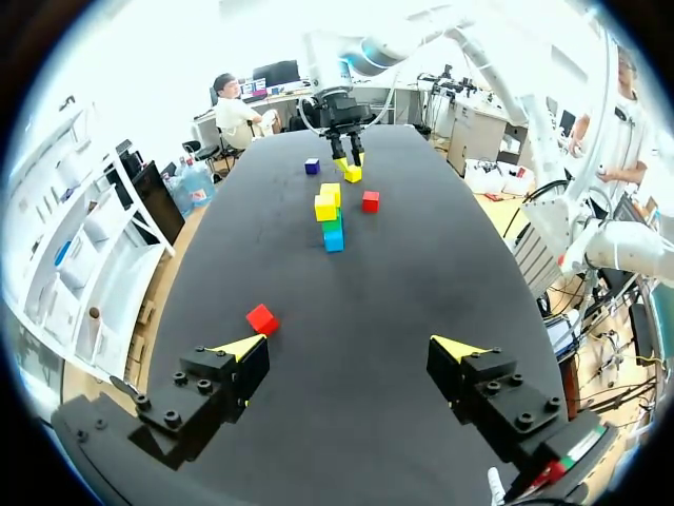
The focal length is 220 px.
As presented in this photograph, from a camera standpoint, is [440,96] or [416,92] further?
[416,92]

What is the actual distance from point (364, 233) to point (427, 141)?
0.550m

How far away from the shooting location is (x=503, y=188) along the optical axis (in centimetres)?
177.7

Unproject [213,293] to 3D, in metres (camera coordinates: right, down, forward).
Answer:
(-0.232, 0.061, 0.331)

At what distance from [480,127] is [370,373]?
2.227 m

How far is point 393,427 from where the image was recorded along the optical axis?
20.3cm

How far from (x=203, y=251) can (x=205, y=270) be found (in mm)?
57

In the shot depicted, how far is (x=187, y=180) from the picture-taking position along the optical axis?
161.0cm

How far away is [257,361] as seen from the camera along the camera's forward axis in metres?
0.091

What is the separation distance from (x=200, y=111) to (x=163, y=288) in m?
2.463

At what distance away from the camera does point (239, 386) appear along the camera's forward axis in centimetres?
7.0

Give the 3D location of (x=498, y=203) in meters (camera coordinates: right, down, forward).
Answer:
(1.449, -0.519, 1.722)

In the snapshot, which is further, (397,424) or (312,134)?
(312,134)

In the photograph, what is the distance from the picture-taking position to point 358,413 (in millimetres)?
218

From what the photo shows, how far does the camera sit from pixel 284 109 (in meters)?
2.324

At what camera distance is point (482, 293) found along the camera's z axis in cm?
31.1

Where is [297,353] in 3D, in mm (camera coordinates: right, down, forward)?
(-66, 127, 271)

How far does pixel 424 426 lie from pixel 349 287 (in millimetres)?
228

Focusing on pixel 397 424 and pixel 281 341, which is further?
pixel 281 341

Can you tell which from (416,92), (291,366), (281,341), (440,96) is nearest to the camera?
(291,366)

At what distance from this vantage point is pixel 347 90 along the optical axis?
0.400 meters

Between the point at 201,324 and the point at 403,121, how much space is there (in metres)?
3.250

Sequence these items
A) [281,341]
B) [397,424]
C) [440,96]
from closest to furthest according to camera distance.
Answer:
1. [397,424]
2. [281,341]
3. [440,96]
